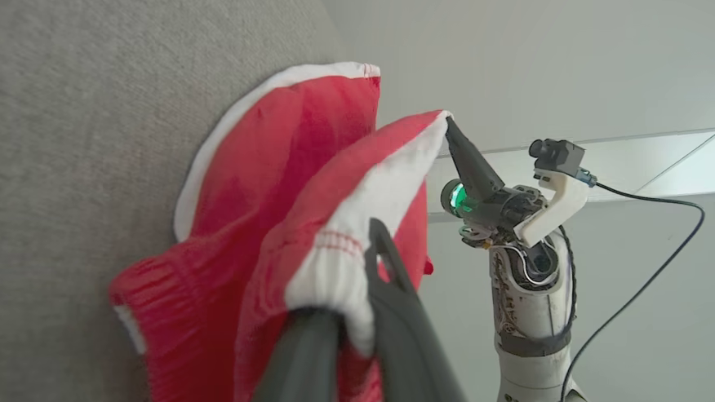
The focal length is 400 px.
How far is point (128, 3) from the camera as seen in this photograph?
14.7 centimetres

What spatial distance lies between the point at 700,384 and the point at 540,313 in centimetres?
83.7

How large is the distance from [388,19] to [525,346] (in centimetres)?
62.6

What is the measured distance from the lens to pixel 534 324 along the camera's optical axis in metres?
0.436

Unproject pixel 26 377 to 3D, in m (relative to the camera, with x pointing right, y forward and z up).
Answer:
(-0.084, 0.099, -0.045)

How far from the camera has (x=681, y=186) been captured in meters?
1.055

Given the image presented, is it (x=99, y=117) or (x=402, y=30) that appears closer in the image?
(x=99, y=117)

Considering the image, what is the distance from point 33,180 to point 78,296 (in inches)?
1.38

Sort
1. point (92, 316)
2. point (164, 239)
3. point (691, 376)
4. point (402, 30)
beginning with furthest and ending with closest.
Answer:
1. point (691, 376)
2. point (402, 30)
3. point (164, 239)
4. point (92, 316)

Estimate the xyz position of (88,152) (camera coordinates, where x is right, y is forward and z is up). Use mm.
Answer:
(-83, 123, 15)

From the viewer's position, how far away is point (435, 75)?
2.995 feet

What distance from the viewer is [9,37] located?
4.06 inches

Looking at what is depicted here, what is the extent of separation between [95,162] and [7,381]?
6.4 cm

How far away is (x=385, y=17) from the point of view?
77.0 cm

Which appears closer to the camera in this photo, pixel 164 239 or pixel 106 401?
pixel 106 401

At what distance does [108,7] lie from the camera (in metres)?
0.137

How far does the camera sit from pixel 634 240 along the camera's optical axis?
103.9 cm

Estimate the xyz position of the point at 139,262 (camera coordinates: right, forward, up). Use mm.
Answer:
(-76, 140, -22)

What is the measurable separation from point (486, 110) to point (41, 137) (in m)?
1.023

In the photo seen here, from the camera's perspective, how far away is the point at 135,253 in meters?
0.139

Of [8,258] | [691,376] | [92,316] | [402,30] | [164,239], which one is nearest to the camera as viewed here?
[8,258]

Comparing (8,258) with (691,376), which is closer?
(8,258)

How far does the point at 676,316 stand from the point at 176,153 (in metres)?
1.210
